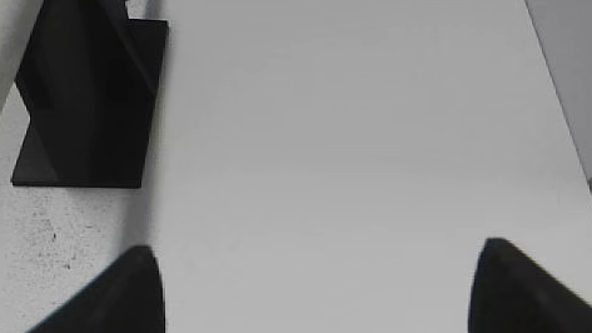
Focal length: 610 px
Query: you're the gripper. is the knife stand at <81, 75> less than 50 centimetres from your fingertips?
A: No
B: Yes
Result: B
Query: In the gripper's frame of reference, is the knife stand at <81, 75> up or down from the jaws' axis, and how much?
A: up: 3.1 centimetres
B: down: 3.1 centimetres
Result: B
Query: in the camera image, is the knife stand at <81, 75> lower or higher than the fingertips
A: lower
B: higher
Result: B
